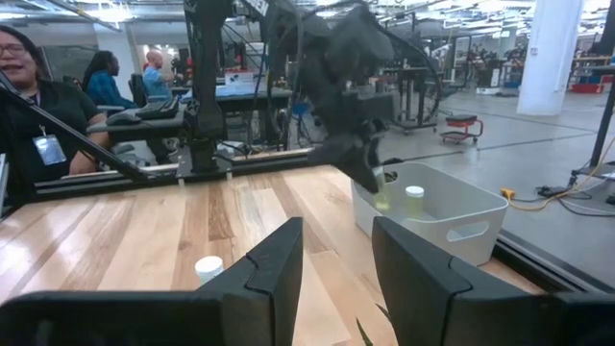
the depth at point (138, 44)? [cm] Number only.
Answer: 389.5
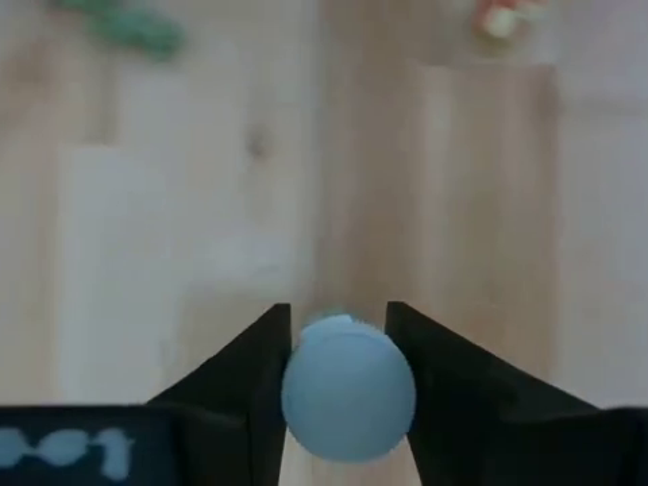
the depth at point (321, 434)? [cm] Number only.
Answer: 7.7
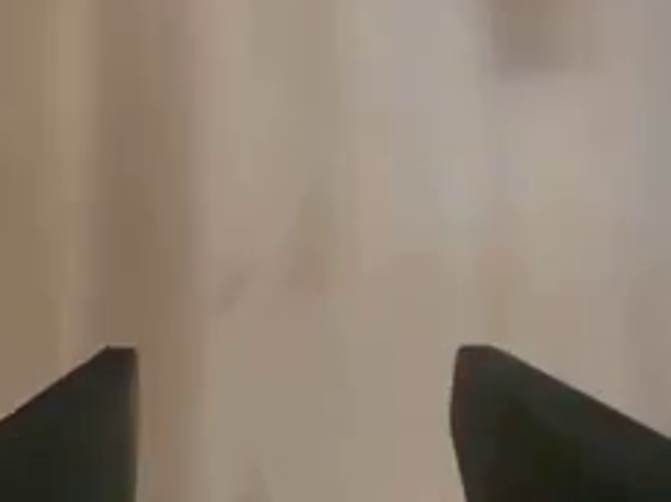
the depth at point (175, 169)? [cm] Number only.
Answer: 32.4
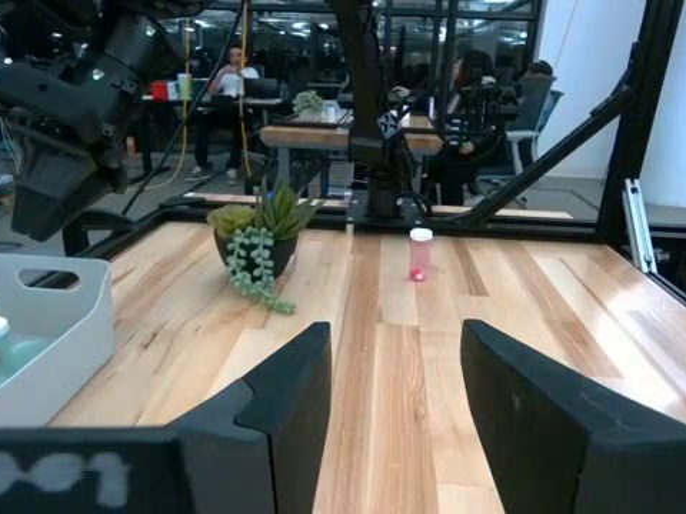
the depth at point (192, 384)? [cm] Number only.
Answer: 37.7
